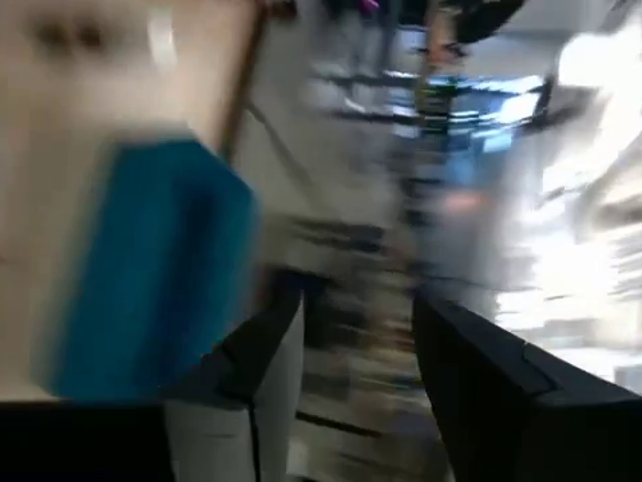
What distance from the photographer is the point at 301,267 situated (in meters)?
3.385

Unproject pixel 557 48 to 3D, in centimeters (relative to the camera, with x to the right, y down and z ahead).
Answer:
(188.3, -153.0, 342.4)

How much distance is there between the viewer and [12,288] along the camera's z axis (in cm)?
32.2

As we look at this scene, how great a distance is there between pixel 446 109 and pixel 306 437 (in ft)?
9.210

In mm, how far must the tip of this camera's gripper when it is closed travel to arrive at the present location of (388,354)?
3152

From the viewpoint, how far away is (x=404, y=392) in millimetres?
3094

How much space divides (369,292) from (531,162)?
1.650m

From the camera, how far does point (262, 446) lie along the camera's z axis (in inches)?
2.62

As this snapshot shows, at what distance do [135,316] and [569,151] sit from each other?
144.00 inches

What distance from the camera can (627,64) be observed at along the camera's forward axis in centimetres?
321.0

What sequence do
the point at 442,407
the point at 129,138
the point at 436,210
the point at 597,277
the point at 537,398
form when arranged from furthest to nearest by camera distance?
the point at 436,210 > the point at 597,277 > the point at 129,138 > the point at 442,407 > the point at 537,398

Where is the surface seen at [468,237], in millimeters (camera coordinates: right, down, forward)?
(1190, -27, 3502)

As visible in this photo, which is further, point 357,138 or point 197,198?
point 357,138

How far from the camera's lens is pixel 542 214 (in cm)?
334.4

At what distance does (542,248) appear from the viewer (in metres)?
3.295

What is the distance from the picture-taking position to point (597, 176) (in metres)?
3.212

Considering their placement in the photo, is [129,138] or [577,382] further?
[129,138]

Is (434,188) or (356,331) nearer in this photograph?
(356,331)

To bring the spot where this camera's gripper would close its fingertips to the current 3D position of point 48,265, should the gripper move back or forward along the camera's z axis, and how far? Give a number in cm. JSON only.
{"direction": "forward", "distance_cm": 24.0}

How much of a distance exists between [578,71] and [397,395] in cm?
284.2

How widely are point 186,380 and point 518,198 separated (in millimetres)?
3734

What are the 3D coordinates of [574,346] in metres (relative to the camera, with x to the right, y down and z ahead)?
(1.821, 0.754, 3.098)

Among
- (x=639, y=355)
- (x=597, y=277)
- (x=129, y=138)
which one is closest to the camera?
(x=129, y=138)

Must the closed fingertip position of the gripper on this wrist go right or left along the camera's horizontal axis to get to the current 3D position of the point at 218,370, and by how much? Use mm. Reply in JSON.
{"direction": "left", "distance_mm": 28}

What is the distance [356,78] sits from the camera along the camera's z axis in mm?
3454

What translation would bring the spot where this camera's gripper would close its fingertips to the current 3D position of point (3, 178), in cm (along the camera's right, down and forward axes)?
(-23.3, -6.1, 19.4)

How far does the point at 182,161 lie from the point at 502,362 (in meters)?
0.438
